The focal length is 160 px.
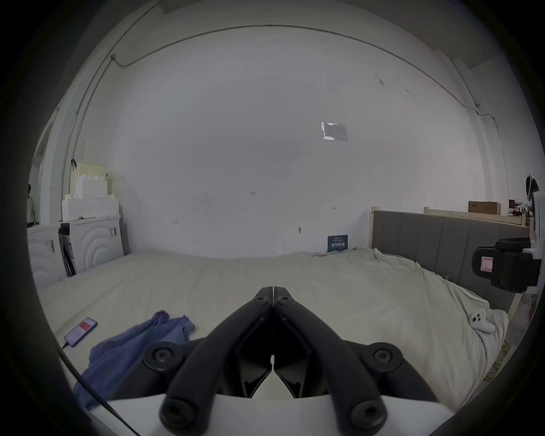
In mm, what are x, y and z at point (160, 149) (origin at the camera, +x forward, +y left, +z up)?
(1092, 974, 604)

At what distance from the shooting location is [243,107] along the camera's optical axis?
1.091 metres

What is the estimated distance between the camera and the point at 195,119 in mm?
1083

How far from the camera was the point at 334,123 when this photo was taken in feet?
3.674

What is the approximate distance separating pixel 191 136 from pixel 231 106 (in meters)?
0.412

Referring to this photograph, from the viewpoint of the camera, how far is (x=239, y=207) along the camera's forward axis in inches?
45.56

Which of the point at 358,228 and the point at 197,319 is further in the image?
the point at 358,228

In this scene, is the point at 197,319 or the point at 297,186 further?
the point at 297,186

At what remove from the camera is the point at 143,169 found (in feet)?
3.607

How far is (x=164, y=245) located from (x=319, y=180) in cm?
137.0

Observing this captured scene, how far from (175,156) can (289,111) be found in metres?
0.998

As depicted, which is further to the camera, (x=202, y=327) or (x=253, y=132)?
(x=253, y=132)

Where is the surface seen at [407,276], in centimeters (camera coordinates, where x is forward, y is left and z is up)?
(54.9, -63.3, -27.3)

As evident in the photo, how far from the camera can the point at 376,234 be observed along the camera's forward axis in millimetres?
1036

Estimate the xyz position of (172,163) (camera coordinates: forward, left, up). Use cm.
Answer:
(110.9, 82.8, 45.6)

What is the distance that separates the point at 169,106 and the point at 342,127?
157.8cm

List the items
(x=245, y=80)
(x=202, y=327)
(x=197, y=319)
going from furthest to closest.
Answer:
(x=245, y=80) → (x=197, y=319) → (x=202, y=327)

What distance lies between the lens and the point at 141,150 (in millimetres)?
1081

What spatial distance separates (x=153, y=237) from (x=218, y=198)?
2.359 ft

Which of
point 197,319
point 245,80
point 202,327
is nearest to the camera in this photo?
point 202,327

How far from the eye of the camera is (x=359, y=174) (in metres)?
1.162

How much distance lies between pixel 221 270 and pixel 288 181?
2.496 ft

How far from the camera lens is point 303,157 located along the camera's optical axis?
114.1cm
